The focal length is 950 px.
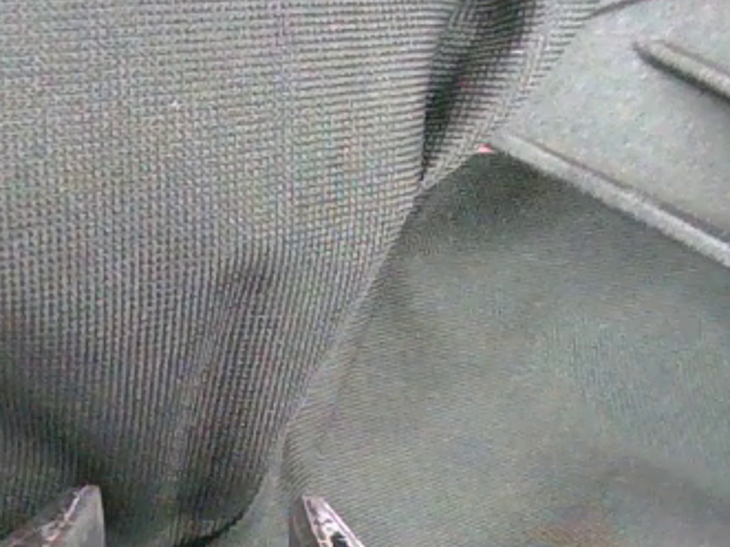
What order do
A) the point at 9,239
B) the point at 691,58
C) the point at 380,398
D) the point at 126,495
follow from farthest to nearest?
the point at 380,398 → the point at 691,58 → the point at 126,495 → the point at 9,239

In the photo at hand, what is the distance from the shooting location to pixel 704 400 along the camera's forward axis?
0.301 metres

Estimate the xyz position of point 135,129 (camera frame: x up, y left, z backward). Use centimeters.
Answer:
(1.8, 2.9, -12.0)

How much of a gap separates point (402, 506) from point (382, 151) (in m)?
0.124

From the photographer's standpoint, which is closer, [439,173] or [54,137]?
[54,137]

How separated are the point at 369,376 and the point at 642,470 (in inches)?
4.09

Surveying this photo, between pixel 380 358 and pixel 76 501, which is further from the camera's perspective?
pixel 380 358

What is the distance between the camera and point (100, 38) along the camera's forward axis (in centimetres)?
11.7

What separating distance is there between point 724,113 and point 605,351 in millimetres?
129

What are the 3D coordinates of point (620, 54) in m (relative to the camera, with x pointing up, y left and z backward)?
(0.033, -0.038, -0.155)

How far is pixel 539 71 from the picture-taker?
0.477 feet

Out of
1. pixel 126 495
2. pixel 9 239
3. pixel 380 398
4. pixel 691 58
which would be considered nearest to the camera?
pixel 9 239

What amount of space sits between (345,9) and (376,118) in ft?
0.049

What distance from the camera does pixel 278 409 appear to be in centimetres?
13.8

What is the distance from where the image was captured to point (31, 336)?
0.378 ft

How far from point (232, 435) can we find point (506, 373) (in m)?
0.137

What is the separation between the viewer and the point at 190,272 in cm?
12.5

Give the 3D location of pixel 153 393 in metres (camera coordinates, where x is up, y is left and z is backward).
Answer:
(-0.016, 0.029, -0.126)

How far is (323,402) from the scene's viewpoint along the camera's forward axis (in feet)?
0.713

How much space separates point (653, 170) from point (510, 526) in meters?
0.128

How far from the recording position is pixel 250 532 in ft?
0.522

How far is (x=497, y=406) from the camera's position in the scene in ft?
0.847

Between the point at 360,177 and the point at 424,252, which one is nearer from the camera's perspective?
the point at 360,177
